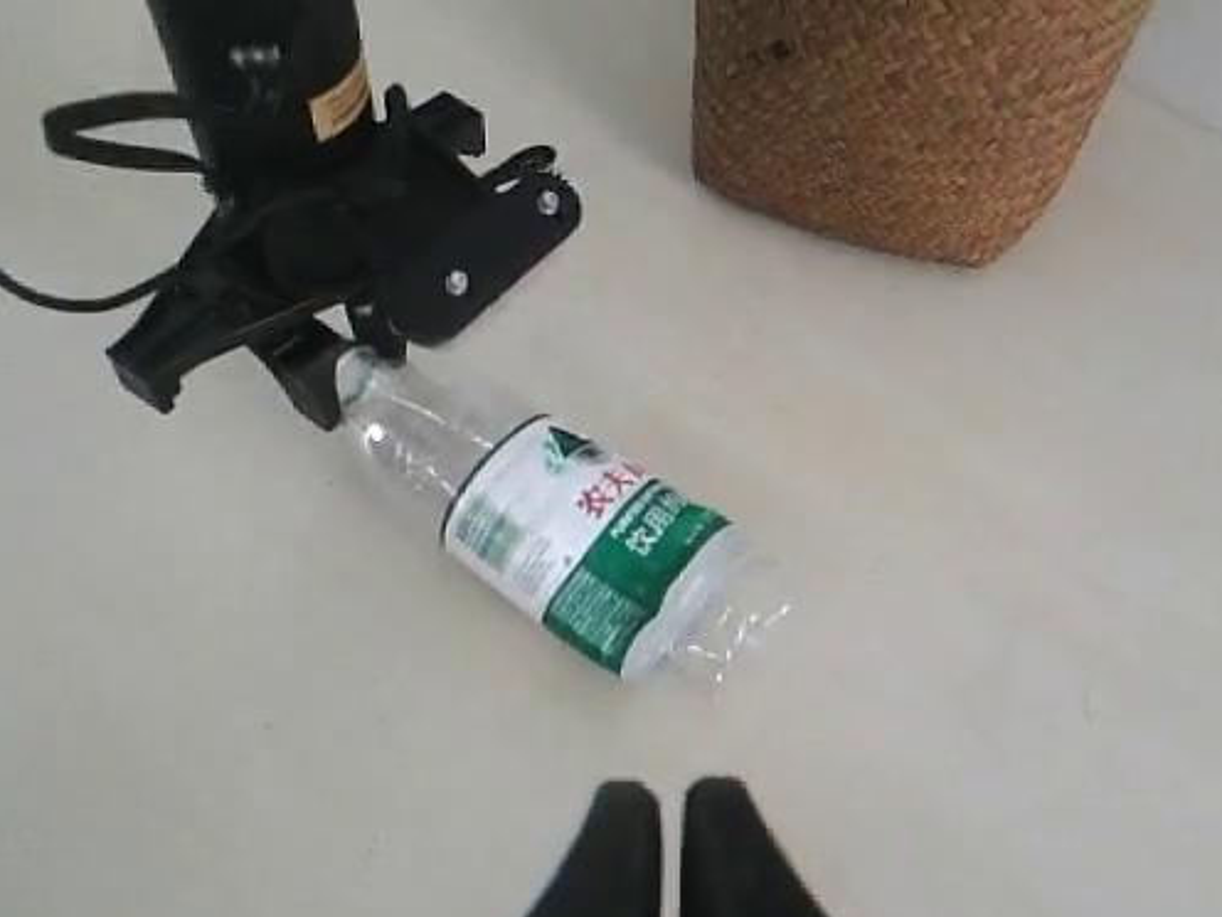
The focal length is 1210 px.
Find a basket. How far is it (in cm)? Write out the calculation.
Location: (915, 129)
Opposite edges: (695, 133), (1085, 133)
Size in the image = 1085 - 695 = 390 px
Actual size: about 18.2 cm
Distance = focal length * actual size / size in the image = 1210 * 18.2 / 390 = 56.5 cm
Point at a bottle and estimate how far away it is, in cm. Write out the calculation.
Location: (634, 573)
Opposite edges: (501, 593), (590, 439)
Size in the image = sqrt((590 - 501)^2 + (593 - 439)^2) = 178 px
Actual size: about 6.8 cm
Distance = focal length * actual size / size in the image = 1210 * 6.8 / 178 = 46.2 cm
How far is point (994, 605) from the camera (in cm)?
49.1
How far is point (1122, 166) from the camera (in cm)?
64.5
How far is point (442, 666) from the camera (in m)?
0.469
